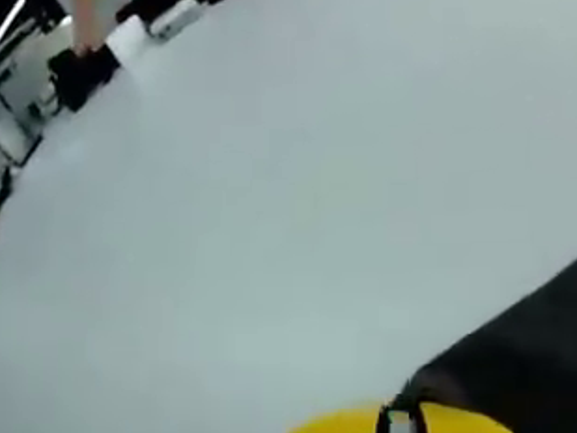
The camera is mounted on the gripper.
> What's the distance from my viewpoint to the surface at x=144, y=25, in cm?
The surface at x=144, y=25 sits about 90.1 centimeters away.
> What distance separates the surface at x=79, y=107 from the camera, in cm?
Approximately 98.2 centimeters.
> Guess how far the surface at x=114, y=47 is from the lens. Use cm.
About 88.2 centimeters from the camera.
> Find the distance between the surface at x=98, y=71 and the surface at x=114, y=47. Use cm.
The distance is about 8.6 centimeters.
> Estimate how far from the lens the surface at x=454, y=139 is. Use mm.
Somewhere near 204 millimeters.
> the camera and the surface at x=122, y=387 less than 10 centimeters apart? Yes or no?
no
